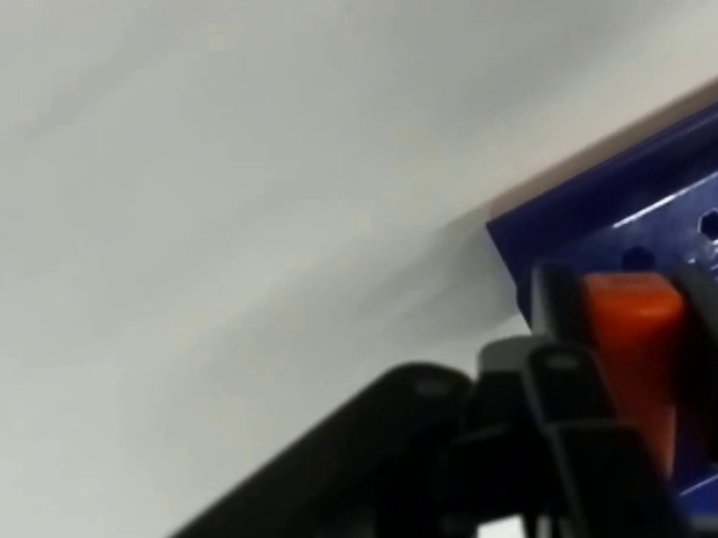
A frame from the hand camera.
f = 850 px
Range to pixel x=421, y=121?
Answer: roughly 308 mm
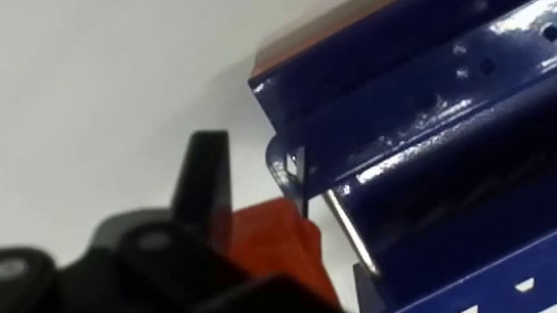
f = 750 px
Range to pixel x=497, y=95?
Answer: roughly 248 mm
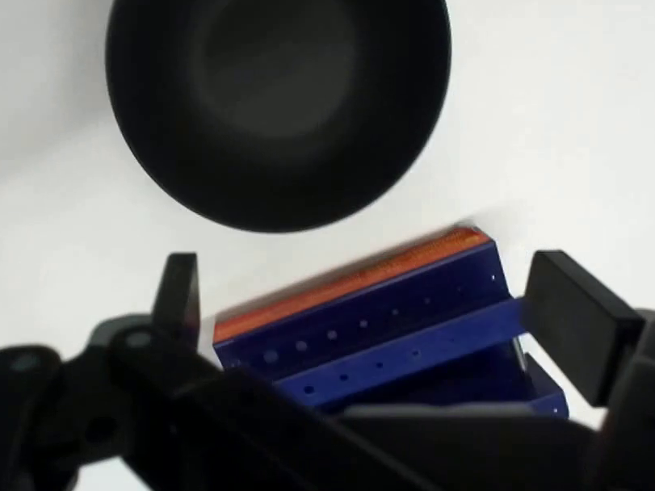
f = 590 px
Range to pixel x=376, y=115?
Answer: roughly 350 mm
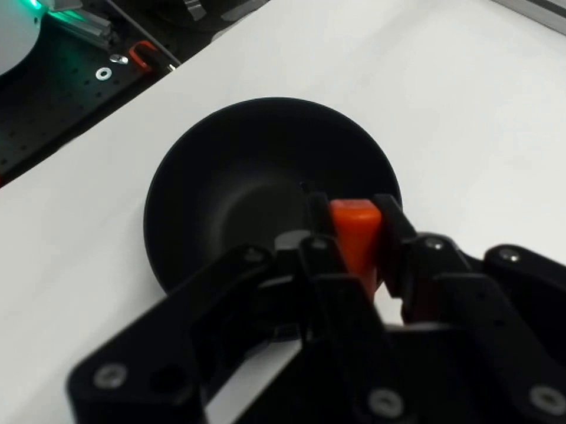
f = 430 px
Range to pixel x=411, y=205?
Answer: roughly 370 mm
